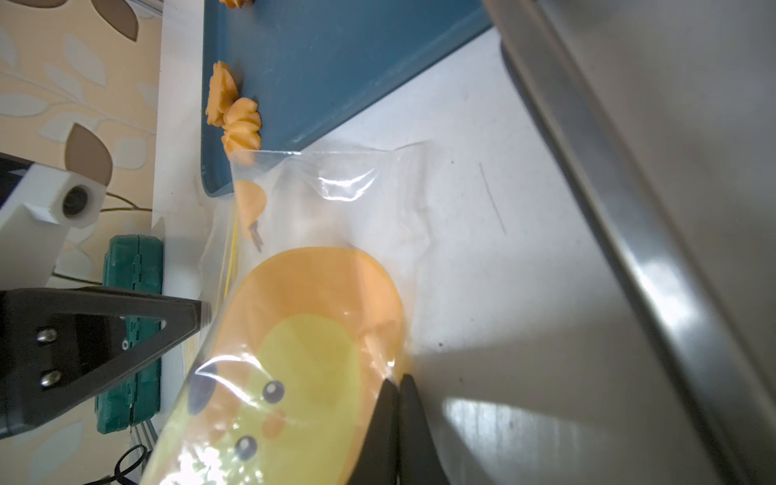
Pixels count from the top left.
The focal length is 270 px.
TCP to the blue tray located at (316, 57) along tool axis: 10 centimetres
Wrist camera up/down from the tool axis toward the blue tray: up
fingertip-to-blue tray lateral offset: 4 centimetres left
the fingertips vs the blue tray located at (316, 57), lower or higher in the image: lower
